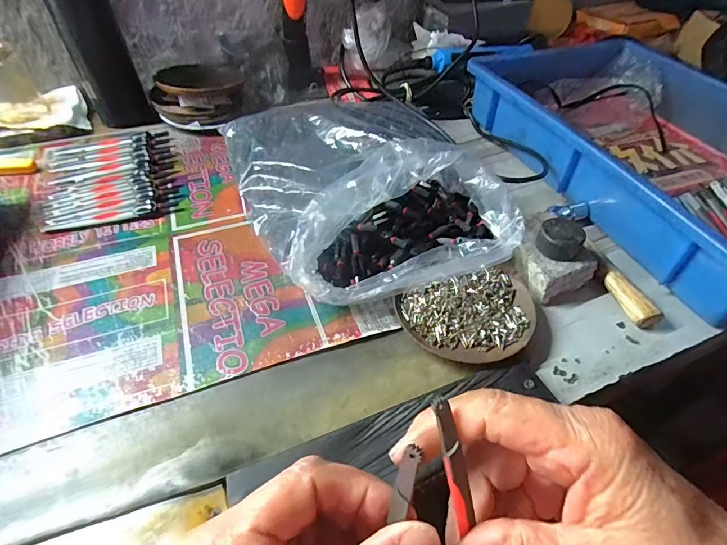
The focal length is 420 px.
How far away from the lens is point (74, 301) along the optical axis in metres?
0.373

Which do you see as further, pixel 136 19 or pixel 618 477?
pixel 136 19

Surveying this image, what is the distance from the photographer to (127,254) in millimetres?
413

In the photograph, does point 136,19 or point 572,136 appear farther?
point 136,19

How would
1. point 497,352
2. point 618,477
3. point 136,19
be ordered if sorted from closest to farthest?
point 618,477, point 497,352, point 136,19

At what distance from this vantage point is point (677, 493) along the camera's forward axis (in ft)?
0.471

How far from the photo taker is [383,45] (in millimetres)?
619

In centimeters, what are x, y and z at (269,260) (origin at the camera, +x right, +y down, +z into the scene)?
(-8.9, -1.2, 40.6)

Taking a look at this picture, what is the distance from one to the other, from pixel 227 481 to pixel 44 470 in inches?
4.76

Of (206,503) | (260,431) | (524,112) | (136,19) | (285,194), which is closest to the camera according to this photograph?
(206,503)

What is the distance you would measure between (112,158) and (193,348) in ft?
0.997

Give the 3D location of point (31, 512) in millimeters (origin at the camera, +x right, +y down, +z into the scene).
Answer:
(-198, 144, 258)

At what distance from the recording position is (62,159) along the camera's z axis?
0.513m

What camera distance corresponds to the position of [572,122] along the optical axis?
59.2cm

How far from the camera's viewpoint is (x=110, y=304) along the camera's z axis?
0.371m

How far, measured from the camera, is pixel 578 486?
0.488ft

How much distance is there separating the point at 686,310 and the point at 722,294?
3.8cm

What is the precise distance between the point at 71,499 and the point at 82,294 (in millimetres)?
179

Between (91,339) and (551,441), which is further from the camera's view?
(91,339)

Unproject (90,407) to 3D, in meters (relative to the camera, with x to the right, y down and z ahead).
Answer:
(-0.194, 0.095, 0.305)

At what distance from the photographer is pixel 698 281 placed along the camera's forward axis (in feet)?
1.178

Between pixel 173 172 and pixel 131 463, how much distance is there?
34.2 cm

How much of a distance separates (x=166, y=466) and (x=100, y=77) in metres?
0.485
